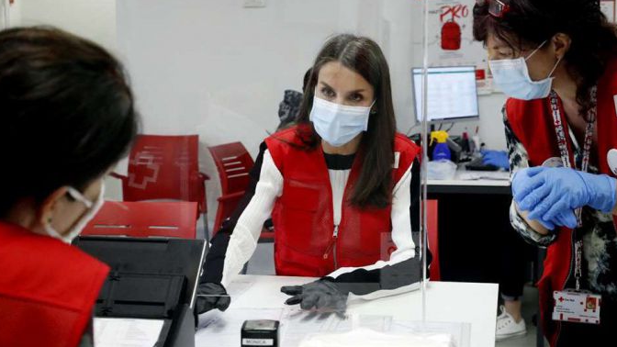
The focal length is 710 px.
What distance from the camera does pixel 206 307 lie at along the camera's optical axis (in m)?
1.49

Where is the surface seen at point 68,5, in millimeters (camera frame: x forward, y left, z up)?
(2399, 809, 568)

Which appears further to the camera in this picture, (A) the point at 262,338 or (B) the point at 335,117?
(B) the point at 335,117

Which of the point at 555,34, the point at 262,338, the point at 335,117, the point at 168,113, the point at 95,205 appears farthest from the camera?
the point at 168,113

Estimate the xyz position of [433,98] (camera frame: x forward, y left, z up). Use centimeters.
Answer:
(386, -68, 41)

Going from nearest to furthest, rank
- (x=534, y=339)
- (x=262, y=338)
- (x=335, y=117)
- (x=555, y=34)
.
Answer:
(x=262, y=338), (x=555, y=34), (x=335, y=117), (x=534, y=339)

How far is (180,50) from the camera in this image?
2.10 metres

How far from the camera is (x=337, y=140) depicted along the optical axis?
1.77 meters

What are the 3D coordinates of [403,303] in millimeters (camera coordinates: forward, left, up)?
(1617, -216, -296)

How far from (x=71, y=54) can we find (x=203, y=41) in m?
1.40

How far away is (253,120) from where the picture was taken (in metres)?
2.01

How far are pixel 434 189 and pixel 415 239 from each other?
161cm

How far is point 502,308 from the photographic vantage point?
329 centimetres

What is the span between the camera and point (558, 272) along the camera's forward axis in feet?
5.26

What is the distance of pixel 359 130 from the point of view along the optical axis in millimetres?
1774

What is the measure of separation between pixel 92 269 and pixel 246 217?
1.14 metres

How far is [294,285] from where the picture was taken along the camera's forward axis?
1671mm

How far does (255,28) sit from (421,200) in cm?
68

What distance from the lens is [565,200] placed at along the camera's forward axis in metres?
1.41

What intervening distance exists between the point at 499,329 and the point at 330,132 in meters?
1.83

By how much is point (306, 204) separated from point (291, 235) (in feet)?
0.32

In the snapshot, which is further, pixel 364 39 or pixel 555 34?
pixel 364 39

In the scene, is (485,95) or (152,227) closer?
(152,227)
